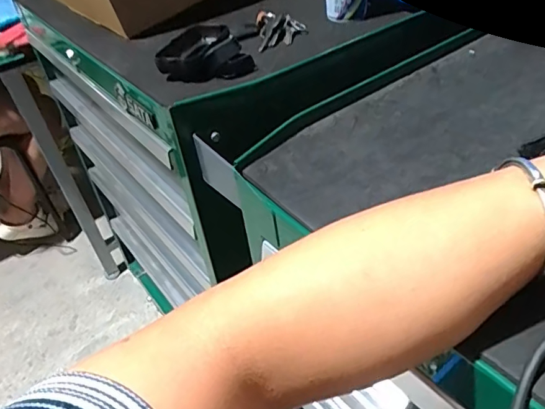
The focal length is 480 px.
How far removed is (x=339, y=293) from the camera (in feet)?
0.689

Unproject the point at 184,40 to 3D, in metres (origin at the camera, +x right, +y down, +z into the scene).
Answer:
(-0.101, -0.188, 0.546)

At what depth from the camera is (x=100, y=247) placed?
59.75 inches

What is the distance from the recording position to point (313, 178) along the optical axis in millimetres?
350

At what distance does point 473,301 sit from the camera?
214mm

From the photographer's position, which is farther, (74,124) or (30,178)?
(30,178)

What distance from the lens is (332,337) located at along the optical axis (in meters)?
0.209

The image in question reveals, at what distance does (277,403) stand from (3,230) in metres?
1.646

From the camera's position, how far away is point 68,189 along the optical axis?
4.591ft

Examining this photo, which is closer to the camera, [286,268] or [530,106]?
[286,268]

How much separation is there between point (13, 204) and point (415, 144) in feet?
5.283

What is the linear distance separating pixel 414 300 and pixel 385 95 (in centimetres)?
27.4

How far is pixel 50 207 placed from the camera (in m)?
1.695

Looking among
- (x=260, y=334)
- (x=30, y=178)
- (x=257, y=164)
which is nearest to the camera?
(x=260, y=334)

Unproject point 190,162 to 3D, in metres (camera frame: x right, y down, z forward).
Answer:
(-0.084, -0.043, 0.488)

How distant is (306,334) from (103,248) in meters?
1.417

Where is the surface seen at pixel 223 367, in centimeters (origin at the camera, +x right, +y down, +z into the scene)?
(-2.1, 7.0, 20.4)

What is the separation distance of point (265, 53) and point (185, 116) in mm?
148

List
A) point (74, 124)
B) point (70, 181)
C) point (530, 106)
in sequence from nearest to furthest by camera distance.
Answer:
point (530, 106) < point (74, 124) < point (70, 181)

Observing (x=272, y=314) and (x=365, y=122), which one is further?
(x=365, y=122)

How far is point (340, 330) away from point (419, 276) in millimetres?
42

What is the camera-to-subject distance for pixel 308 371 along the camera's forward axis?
214mm

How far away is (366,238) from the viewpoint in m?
0.223
